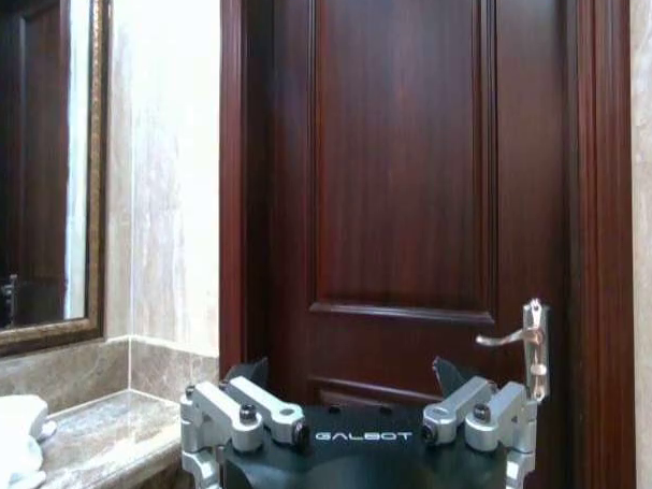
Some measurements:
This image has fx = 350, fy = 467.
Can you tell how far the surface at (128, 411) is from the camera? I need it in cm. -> 88.0
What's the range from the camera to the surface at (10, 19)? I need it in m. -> 1.527
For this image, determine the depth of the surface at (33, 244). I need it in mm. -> 1456
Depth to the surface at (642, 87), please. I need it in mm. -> 494
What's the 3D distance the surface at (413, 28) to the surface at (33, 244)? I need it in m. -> 1.600
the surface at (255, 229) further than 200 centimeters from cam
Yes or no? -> No.
